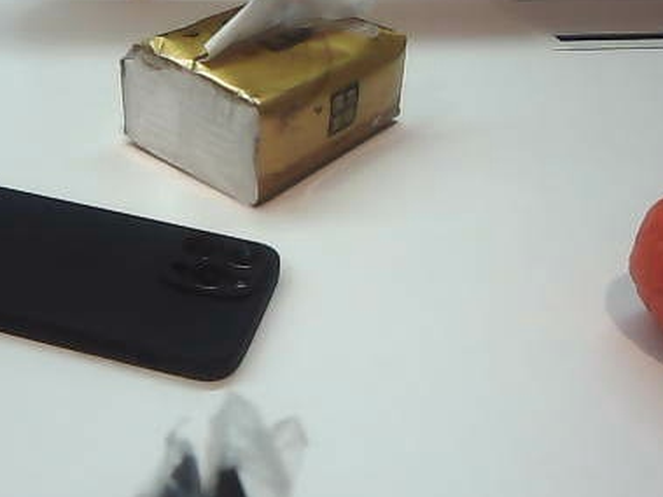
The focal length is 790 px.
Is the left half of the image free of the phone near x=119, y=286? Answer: no
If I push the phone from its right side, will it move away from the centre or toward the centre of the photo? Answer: away from the centre
